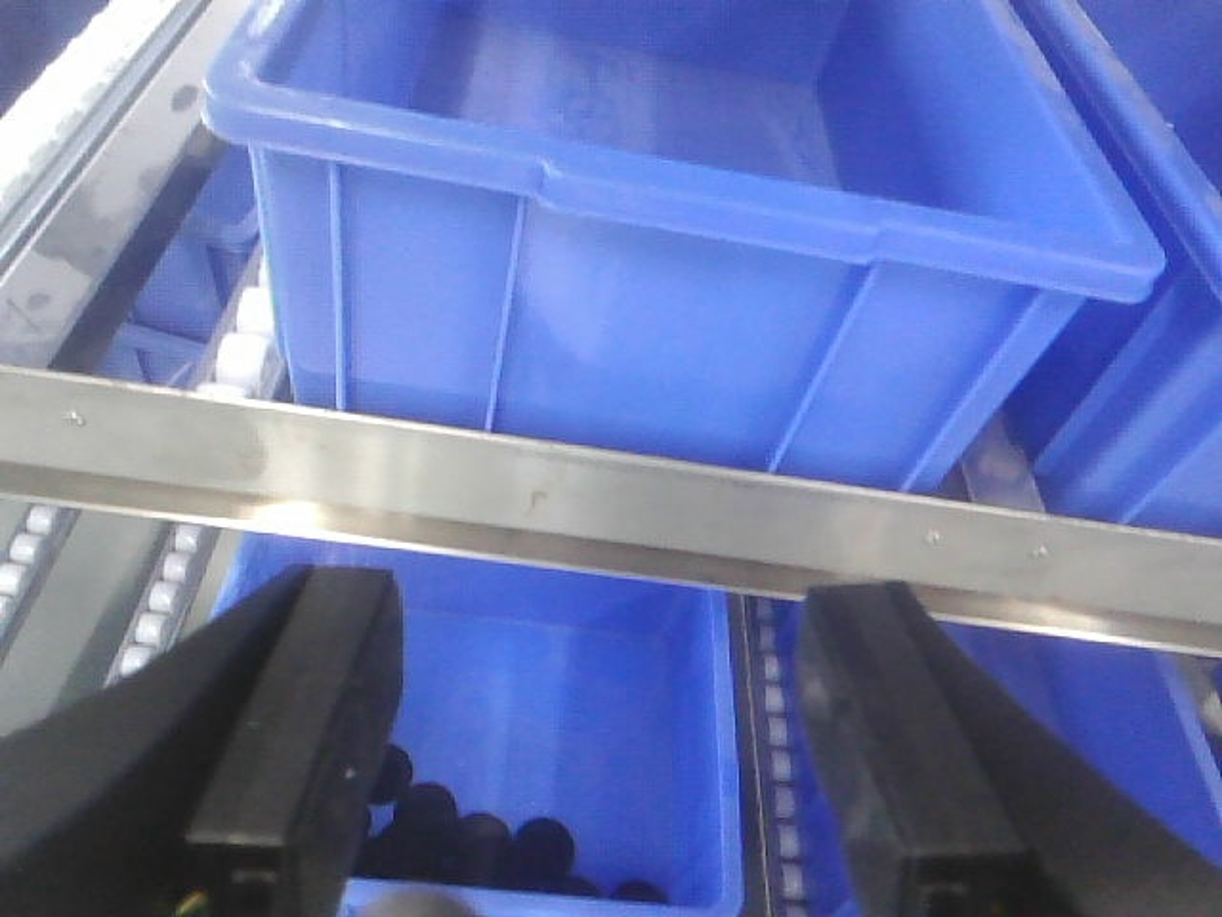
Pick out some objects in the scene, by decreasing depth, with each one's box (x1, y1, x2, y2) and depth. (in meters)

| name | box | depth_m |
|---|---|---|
| blue plastic bin | [218, 537, 743, 917] | 1.007 |
| metal roller rack | [0, 0, 1222, 732] | 0.471 |
| blue plastic bin | [1010, 0, 1222, 535] | 0.452 |
| blue plastic bin | [206, 0, 1163, 489] | 0.335 |

